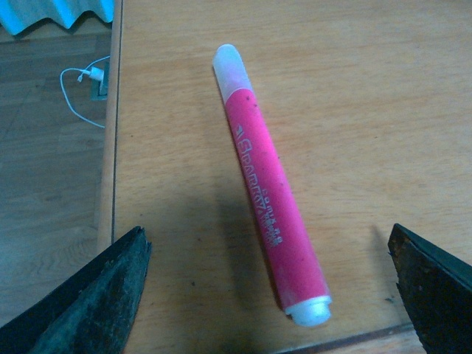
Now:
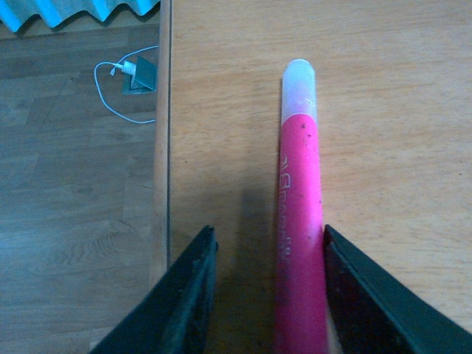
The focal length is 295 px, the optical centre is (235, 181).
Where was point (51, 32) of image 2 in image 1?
[13, 39]
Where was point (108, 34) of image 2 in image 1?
[74, 41]
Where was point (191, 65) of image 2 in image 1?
[139, 53]
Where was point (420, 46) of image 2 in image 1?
[348, 33]
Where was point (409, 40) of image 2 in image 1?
[339, 28]
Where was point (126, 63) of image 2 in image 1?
[93, 69]
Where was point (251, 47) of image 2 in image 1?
[197, 36]
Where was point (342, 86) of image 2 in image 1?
[278, 68]
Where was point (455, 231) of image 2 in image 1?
[369, 183]
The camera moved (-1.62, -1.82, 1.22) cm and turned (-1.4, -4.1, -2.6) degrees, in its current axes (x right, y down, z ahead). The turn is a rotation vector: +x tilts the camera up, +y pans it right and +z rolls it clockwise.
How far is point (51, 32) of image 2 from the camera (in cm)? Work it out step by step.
Same point in image 1: (13, 39)
Lens distortion: small
Without the rotation = (13, 39) rotated by (1.4, 4.1, 2.6) degrees = (48, 28)
Parallax in y = 28 - 32 = -4 px, too small to triangulate
Depth by eye ≈ 103.1 cm
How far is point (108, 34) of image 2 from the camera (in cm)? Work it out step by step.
Same point in image 1: (74, 41)
Lens distortion: small
Without the rotation = (74, 41) rotated by (1.4, 4.1, 2.6) degrees = (105, 31)
Parallax in x = 105 - 108 = -3 px, too small to triangulate
Depth by eye ≈ 101.8 cm
